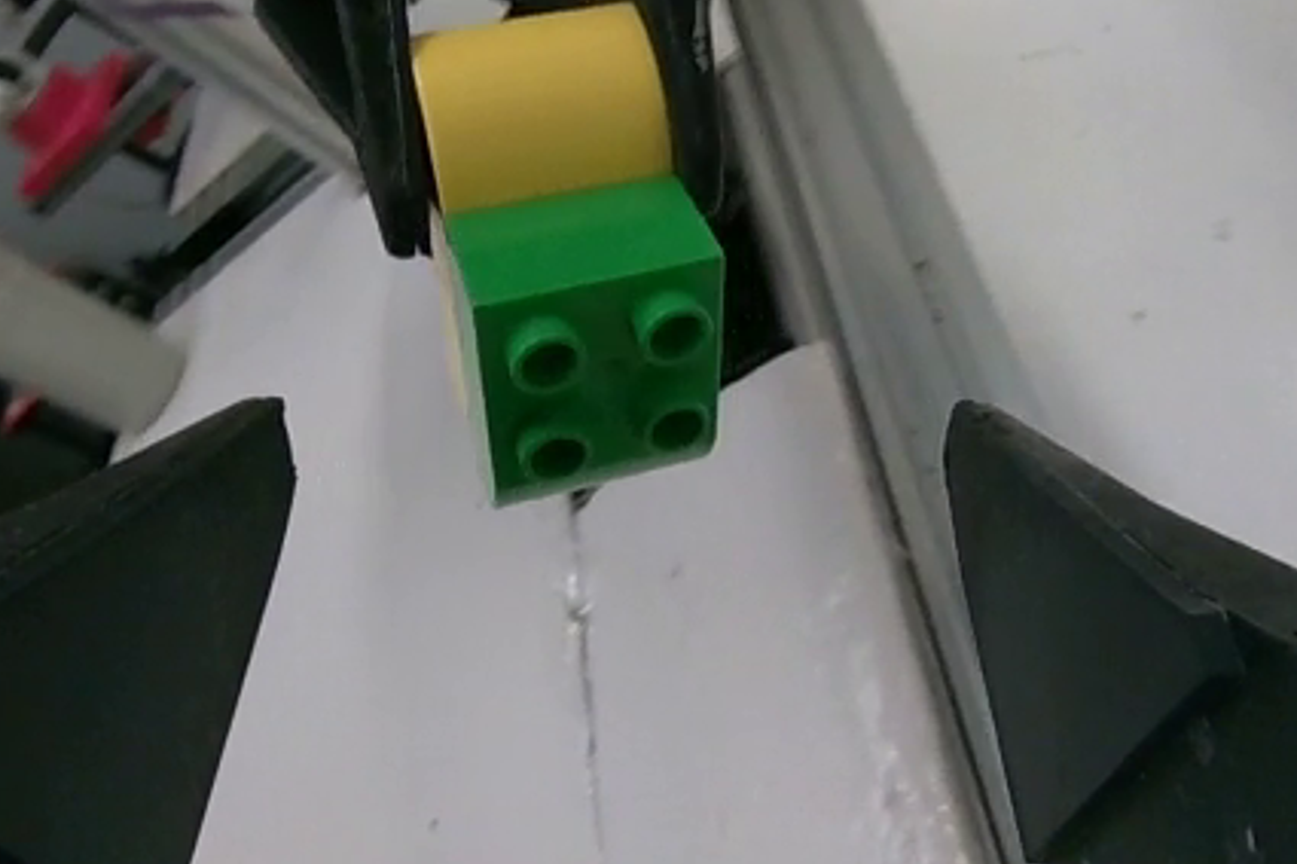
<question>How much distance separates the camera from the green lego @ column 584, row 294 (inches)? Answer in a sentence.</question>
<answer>From the lens, the green lego @ column 584, row 294 is about 5.5 inches away.</answer>
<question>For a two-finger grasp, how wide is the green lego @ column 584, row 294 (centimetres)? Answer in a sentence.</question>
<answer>The width across the green lego @ column 584, row 294 works out to 3.1 centimetres.</answer>
